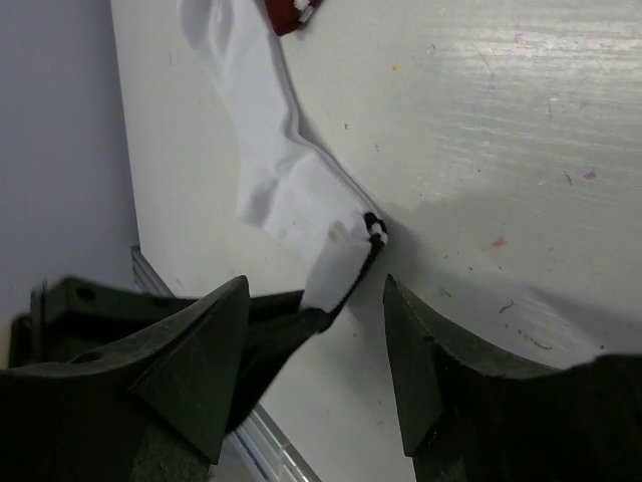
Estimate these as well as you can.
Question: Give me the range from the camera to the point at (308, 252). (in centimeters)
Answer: 25.9 cm.

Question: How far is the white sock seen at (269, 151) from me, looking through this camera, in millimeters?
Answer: 277 mm.

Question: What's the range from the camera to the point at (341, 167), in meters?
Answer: 0.227 m.

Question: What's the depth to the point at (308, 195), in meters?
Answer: 0.250 m.

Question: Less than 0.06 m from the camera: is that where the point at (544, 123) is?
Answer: No.

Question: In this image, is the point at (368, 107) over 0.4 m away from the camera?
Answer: No.

